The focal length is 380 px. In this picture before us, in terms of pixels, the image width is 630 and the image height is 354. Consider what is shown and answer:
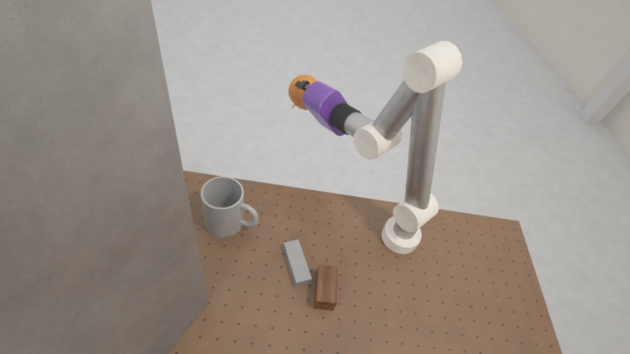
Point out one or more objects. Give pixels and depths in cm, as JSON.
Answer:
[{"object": "block", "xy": [297, 263], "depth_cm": 72.7}, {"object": "mug", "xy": [225, 197], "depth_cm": 78.6}]

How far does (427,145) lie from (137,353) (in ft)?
1.73

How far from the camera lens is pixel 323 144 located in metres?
2.14

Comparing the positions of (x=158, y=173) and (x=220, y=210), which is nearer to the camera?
(x=158, y=173)

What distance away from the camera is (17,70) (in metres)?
0.21

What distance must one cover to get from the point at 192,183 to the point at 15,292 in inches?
22.34

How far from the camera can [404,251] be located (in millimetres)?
782

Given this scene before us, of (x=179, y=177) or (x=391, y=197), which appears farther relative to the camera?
(x=391, y=197)

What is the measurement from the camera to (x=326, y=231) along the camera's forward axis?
805mm

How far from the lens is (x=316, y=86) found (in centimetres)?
75.9

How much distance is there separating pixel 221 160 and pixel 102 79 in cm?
172.8

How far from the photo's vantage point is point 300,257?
73.6cm

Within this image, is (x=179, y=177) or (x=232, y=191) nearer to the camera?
(x=179, y=177)

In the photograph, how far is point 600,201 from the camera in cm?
216.0

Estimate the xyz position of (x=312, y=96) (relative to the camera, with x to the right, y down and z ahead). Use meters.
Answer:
(-0.005, -0.161, 0.752)

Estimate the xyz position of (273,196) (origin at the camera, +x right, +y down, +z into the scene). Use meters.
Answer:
(-0.092, 0.043, 0.846)

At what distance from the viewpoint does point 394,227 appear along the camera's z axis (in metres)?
0.78

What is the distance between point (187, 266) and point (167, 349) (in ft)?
0.59
